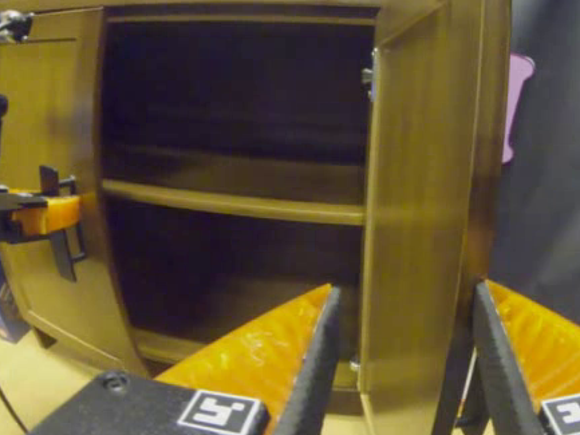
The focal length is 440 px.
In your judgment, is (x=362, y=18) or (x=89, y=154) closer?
(x=362, y=18)

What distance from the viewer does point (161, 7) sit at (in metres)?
0.37

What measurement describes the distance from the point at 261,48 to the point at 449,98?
0.62 m

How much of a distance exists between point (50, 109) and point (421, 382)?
17.63 inches

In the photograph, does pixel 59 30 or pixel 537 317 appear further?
pixel 59 30

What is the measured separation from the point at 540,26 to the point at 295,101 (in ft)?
2.04

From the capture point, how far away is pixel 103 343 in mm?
528

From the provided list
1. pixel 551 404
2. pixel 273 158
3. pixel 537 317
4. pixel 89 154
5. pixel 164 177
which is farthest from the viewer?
pixel 273 158

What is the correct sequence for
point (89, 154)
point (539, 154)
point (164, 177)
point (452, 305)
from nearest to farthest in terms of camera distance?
point (452, 305), point (89, 154), point (164, 177), point (539, 154)

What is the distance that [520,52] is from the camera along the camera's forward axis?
789mm

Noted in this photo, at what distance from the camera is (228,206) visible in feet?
1.51

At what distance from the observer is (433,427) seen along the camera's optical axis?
0.17 m

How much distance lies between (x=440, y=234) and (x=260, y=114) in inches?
24.42

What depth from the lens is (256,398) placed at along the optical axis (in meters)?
0.10

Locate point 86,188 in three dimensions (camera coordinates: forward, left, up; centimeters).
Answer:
(42.6, 22.0, 2.2)

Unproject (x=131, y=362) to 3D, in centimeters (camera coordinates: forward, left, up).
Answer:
(52.7, 22.2, -22.8)

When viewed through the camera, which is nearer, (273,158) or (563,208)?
(273,158)

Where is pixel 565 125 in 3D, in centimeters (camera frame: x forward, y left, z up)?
(84.6, -65.3, 22.9)

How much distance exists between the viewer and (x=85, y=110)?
395mm

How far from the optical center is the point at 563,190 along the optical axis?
2.948ft

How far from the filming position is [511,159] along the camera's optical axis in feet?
2.95

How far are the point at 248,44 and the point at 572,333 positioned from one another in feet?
2.34

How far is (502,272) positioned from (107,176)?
941mm
